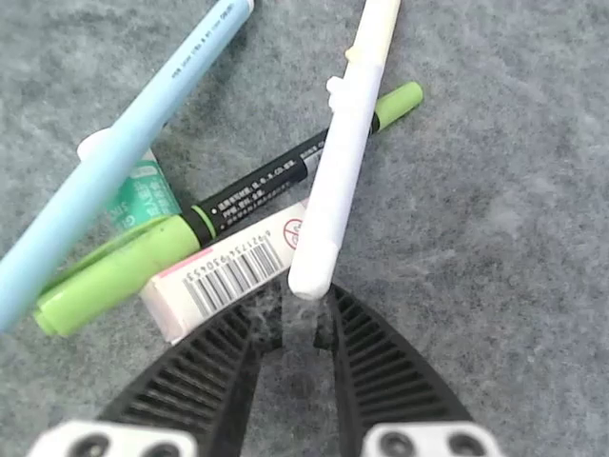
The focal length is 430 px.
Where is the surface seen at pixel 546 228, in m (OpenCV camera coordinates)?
(0.092, 0.002, 0.161)

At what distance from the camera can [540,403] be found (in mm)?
150

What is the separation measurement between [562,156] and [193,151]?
139mm

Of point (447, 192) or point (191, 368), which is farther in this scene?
point (447, 192)

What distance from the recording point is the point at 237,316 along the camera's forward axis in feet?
0.39

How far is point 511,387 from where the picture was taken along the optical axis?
15.0 cm

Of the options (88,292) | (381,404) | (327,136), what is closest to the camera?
(381,404)

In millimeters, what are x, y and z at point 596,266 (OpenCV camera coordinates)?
(111, 16, 162)

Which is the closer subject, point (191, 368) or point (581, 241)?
point (191, 368)

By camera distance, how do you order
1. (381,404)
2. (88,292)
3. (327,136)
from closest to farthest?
(381,404) → (88,292) → (327,136)

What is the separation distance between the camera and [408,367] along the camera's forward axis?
0.10 meters

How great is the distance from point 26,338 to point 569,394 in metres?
0.18

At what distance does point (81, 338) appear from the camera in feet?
0.44

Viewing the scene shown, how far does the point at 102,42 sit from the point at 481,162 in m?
0.14

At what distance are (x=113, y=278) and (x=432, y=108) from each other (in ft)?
0.41

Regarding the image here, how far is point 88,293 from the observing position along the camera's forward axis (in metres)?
0.12

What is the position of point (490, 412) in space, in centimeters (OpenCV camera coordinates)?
(6.5, 6.4, 14.8)

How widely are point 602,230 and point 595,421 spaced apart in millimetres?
69

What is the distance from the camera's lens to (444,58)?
0.549ft

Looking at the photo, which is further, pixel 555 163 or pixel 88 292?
pixel 555 163

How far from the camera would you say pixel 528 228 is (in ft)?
0.53

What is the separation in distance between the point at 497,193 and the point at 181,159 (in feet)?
0.38

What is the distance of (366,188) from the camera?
0.510ft
